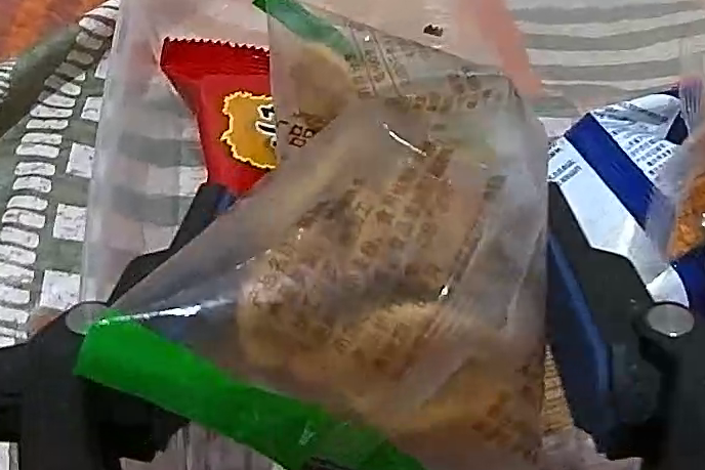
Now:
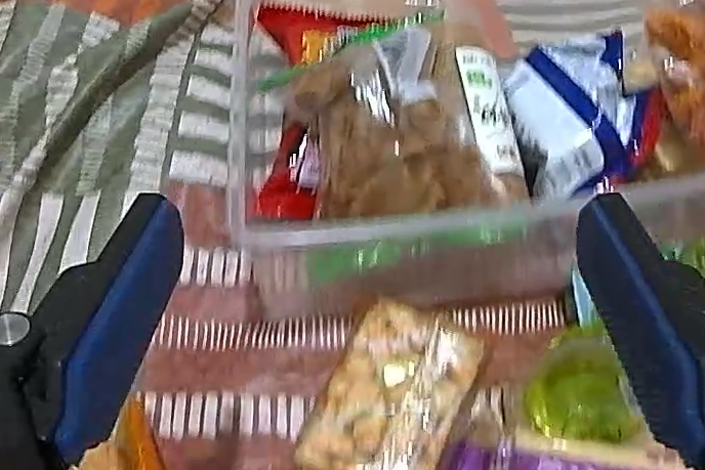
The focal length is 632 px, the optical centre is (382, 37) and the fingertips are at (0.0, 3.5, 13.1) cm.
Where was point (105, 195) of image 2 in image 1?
out of view
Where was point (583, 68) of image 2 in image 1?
[645, 143]
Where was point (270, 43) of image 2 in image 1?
[175, 99]
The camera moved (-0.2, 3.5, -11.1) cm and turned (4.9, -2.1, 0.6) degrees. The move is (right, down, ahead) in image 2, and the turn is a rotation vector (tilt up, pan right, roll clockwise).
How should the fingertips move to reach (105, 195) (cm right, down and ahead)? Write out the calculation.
Match in image 1: out of view, so can't triangulate
Depth by eye ≈ 25.6 cm
Right of the camera ≈ -12.4 cm
Down from the camera ≈ 7.0 cm
Offset = (right, down, depth) - fingertips = (-12.4, 7.0, 25.6) - (0.0, 3.5, 13.1) = (-12.4, 3.5, 12.5) cm
Is that point where the fingertips would close? no
